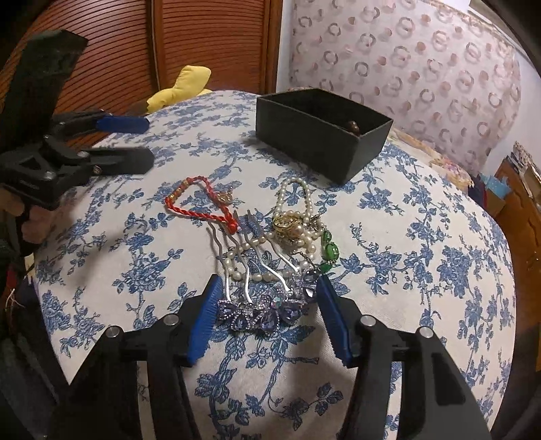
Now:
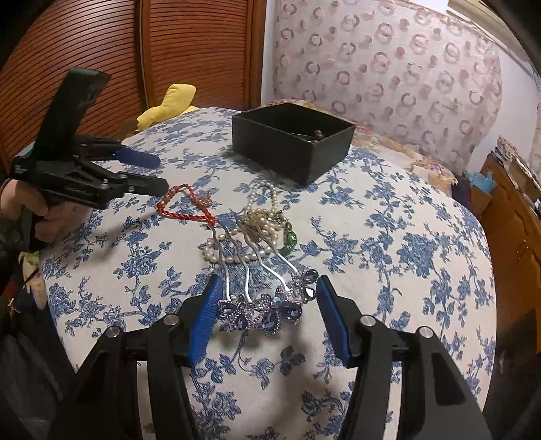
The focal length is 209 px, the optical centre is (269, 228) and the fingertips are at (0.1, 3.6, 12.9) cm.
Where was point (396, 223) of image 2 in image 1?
[435, 234]
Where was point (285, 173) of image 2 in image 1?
[317, 167]
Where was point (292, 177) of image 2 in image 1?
[325, 172]
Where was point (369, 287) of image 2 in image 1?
[412, 310]
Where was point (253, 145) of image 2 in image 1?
[280, 132]
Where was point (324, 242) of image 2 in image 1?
[366, 256]
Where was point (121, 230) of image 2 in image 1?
[122, 230]
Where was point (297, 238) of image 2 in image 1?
[339, 252]
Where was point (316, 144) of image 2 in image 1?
[360, 137]
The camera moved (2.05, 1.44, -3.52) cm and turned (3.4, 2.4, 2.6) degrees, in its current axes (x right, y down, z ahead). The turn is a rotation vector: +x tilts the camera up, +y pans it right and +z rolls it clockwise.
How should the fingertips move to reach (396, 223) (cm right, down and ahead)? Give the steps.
In image 1: (435, 234)
Lens distortion: too large to triangulate
Depth by eye ≈ 21.1 cm
Right of the camera ≈ 14.9 cm
Down from the camera ≈ -0.6 cm
From the fingertips = (right, down, depth) - fingertips = (14.9, -0.6, 21.1) - (0.1, 3.6, 12.9) = (14.8, -4.2, 8.2) cm
Between the fingers? no
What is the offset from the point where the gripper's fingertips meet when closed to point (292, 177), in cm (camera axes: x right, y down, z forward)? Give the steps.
In image 1: (325, 172)
Lens distortion: too large to triangulate
Depth by eye ≈ 24.4 cm
Right of the camera ≈ 2.8 cm
Down from the camera ≈ -6.1 cm
From the fingertips = (right, down, depth) - fingertips = (2.8, -6.1, 24.4) - (0.1, 3.6, 12.9) = (2.7, -9.7, 11.5) cm
Between the fingers? no
